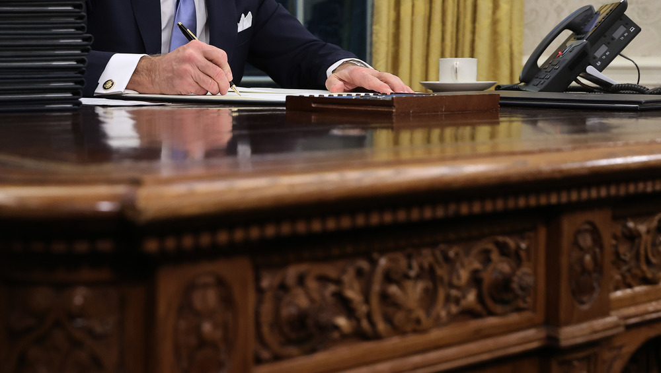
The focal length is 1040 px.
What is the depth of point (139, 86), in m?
2.139
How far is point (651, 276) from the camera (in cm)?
122.6
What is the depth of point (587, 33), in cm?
220.0
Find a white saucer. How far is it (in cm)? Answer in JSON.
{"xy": [457, 86], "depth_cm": 212.4}
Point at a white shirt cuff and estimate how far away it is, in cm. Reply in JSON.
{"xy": [117, 73], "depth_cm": 212.9}
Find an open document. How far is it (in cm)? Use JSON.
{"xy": [231, 95], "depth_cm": 196.5}
